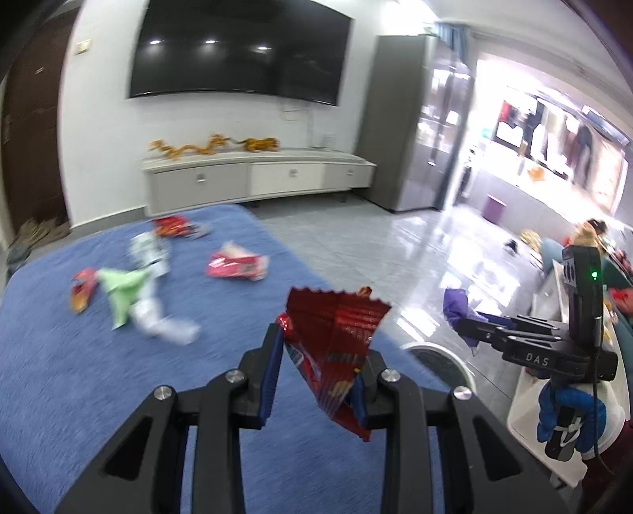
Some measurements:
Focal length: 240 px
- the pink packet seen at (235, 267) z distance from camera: 12.6 in
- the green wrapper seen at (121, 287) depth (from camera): 8.7 in
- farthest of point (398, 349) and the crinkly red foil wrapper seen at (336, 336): Point (398, 349)
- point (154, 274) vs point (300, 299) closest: Point (300, 299)
